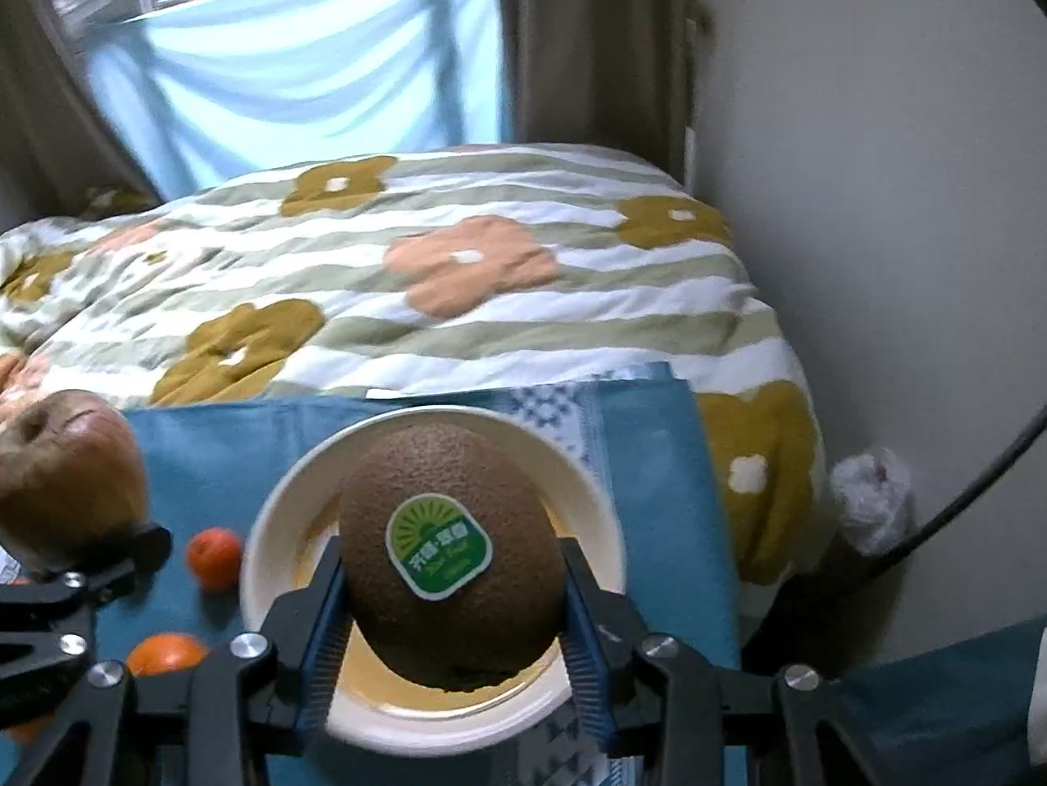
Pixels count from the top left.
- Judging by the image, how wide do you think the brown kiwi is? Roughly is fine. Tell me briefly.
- 45 mm wide.
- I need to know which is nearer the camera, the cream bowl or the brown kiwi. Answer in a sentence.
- The brown kiwi is closer.
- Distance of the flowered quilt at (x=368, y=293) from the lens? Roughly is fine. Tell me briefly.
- Roughly 762 mm from the viewpoint.
